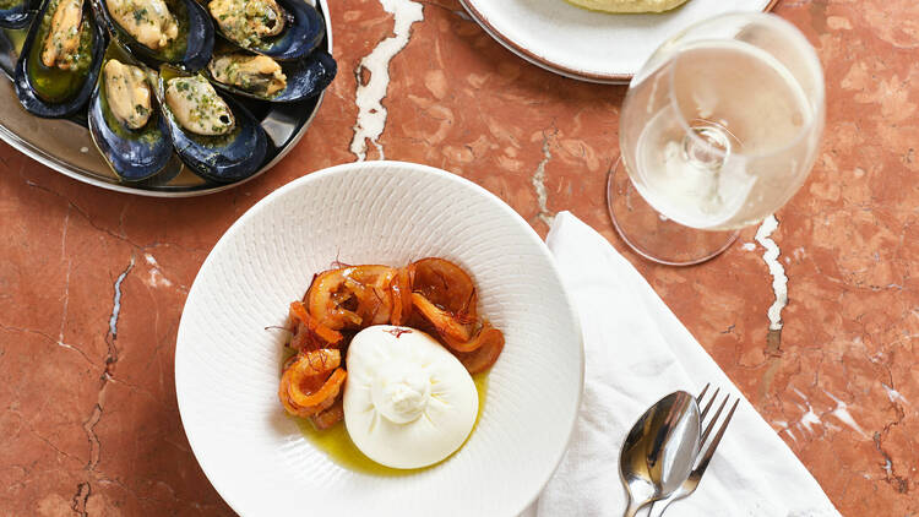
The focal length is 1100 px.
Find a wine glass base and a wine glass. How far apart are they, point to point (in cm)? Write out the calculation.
Wine glass base: pixel (658, 227), depth ≈ 58.7 cm
Wine glass: pixel (714, 136), depth ≈ 50.7 cm
Offset across the image ≈ 4.1 cm
Depth offset = 58.7 − 50.7 = 8.0 cm
Straight-line distance = √(offset across the image² + depth offset²) = √(4.1² + 8.0²) = 9.0 cm
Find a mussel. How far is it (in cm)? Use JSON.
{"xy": [130, 119], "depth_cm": 55.2}
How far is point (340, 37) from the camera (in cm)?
60.3
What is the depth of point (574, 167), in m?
0.60
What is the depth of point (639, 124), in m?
0.48
